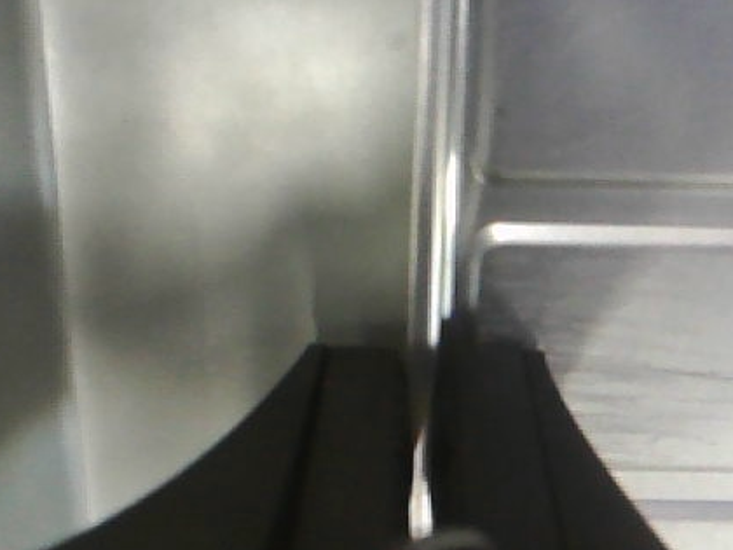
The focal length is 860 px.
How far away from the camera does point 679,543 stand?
138 millimetres

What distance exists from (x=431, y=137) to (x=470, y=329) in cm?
2.7

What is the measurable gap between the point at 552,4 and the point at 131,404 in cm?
8.4

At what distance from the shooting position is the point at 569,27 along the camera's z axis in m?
0.113

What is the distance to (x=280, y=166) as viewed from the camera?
0.403ft

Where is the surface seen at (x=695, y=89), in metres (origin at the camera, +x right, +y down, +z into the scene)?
(0.045, -0.025, 0.116)

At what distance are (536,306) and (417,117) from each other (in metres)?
0.033

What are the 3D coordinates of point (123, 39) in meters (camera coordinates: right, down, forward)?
(-0.033, -0.032, 0.118)

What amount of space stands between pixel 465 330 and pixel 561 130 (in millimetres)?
31

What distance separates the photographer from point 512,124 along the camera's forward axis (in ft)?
0.382

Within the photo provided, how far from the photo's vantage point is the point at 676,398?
135mm

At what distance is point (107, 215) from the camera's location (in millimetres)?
123

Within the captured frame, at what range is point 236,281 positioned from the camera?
5.10 inches

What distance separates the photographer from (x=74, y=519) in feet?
0.460

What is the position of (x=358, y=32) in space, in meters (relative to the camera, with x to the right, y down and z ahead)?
(-0.001, -0.032, 0.113)

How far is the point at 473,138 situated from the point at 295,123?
25mm

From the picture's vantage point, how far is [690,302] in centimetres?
12.8
